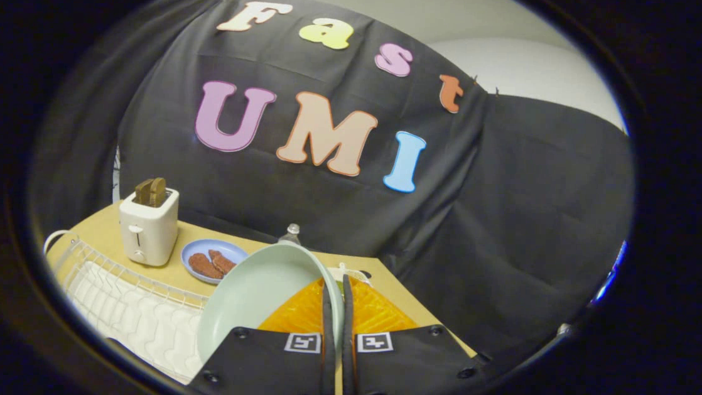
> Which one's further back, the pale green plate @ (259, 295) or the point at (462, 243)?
The more distant is the point at (462, 243).
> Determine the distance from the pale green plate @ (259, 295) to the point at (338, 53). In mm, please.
Approximately 958 mm.
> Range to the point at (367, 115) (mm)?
About 790 mm.
